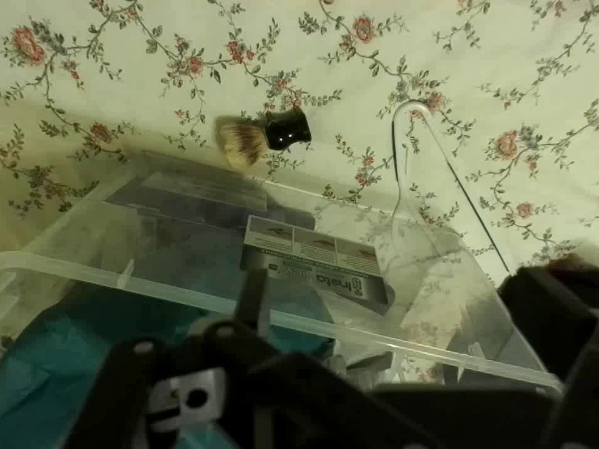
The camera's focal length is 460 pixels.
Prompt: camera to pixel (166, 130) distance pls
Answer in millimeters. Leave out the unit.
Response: 563

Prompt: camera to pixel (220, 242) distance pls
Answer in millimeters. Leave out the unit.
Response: 462

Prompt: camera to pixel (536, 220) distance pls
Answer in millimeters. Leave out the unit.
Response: 637

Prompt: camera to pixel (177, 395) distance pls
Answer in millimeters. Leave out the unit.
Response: 111

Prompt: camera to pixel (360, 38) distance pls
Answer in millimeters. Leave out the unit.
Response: 495

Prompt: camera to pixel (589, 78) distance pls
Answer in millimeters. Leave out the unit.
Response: 519

